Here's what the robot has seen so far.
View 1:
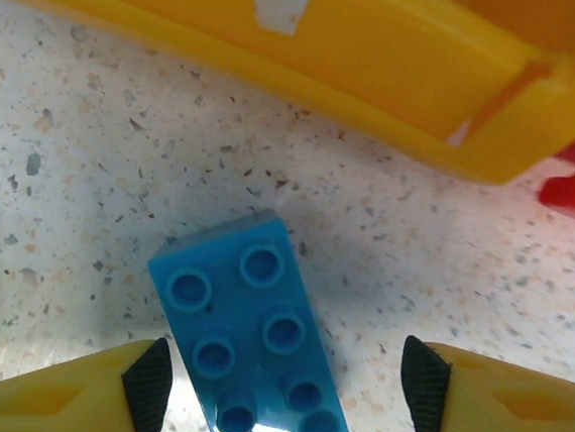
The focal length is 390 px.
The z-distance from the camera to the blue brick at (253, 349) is 4 in.
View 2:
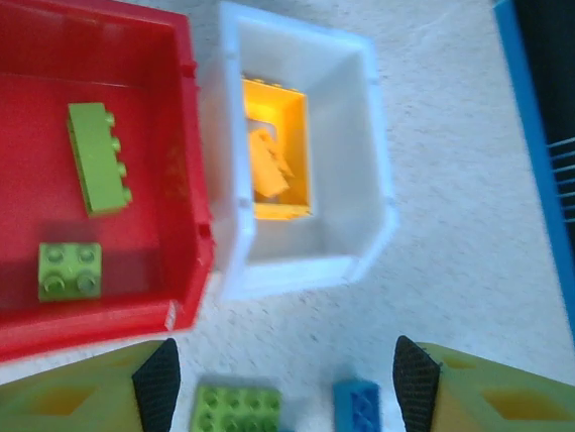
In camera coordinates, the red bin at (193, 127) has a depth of 8 in.
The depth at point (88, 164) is 9 in.
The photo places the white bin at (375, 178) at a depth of 11 in.
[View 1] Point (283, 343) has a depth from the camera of 3 in.
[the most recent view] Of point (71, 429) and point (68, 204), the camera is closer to point (71, 429).
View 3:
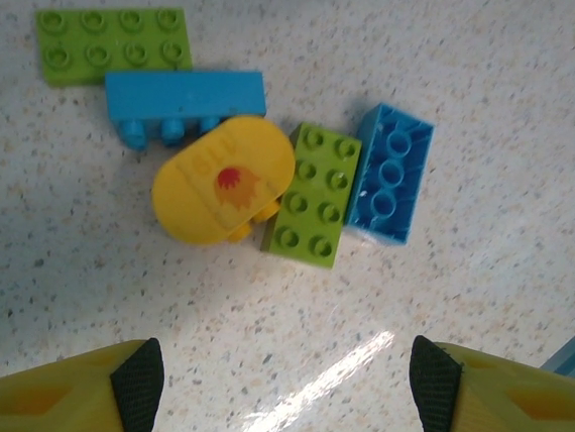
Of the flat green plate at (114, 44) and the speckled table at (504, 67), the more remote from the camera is the speckled table.
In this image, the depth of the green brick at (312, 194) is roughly 7 in.
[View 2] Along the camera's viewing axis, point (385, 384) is 14 in out.
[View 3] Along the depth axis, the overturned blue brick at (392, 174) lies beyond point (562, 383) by 5 in.
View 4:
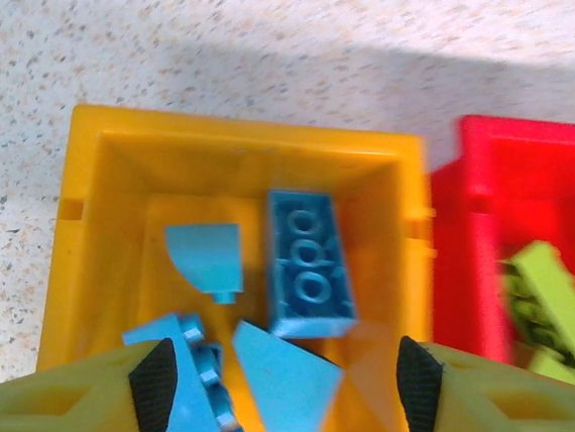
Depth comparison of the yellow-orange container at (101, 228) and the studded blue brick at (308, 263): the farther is the studded blue brick.
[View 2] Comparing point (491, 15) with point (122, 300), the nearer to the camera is point (122, 300).
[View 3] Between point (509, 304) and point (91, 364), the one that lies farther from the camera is point (509, 304).
